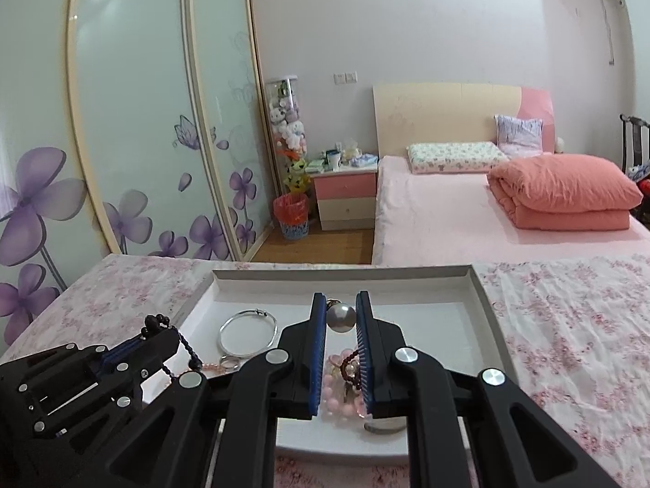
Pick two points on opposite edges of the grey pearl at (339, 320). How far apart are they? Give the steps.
Real size ≈ 1.4 cm
Endpoints: (339, 333), (341, 302)
Size in the image = √((341 - 339)² + (333 - 302)²) = 31 px
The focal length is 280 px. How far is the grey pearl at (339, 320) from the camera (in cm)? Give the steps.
Depth = focal length · real size / size in the image = 280 · 1.4 / 31 = 12.6 cm
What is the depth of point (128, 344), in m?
0.117
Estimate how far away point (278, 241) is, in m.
2.097
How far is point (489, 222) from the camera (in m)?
1.075
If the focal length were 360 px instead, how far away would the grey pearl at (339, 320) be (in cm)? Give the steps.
Depth = focal length · real size / size in the image = 360 · 1.4 / 31 = 16.3 cm
